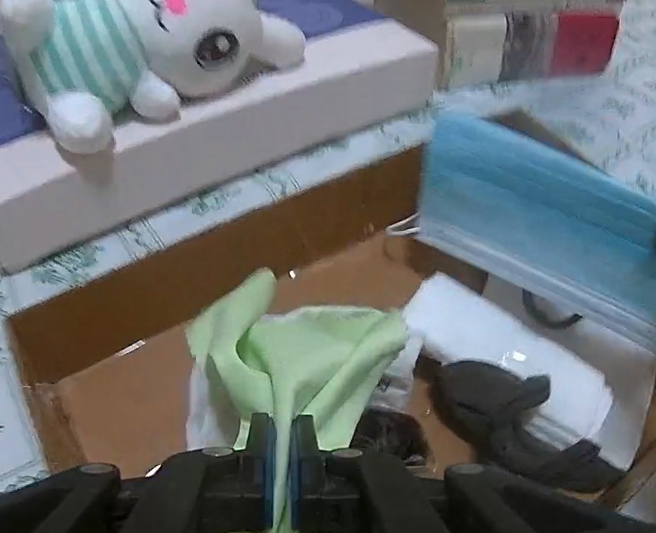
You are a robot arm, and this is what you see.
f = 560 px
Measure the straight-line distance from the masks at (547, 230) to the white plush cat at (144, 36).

Roughly 24.5 cm in a straight line.

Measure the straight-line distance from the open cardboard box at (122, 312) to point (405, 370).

Roughly 14.1 cm in a straight line.

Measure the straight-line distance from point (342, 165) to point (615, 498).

Roughly 27.8 cm in a straight line.

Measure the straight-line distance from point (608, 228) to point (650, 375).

Roughly 10.3 cm in a straight line.

